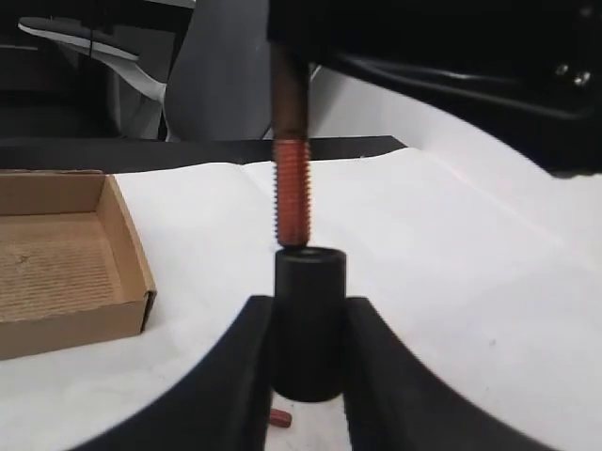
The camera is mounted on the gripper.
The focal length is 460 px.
Q1. Report the depth value at the copper-coloured bolt seen at (291, 187). Answer in cm.
A1. 11.5 cm

Q2. Along the viewing direction, how far away is the black sleeve seen at (310, 319), in cm?
A2. 10.3 cm

Q3. is pixel (553, 209) further away than 30 cm from cam
(Y/N)
A3. Y

Q4. camera to the box seen at (57, 254) distance pls
Answer in cm.
A4. 36.7 cm

Q5. If I drew a straight line from the box seen at (57, 254) to the black sleeve seen at (310, 319), how long would it be, in cm?
A5. 32.7 cm

Q6. what depth is pixel (151, 106) at
Answer in cm.
A6. 159.4 cm

Q7. Please determine how far apart the copper-coloured bolt seen at (291, 187) and pixel (426, 303) are. Answer in cm.
A7. 37.6 cm

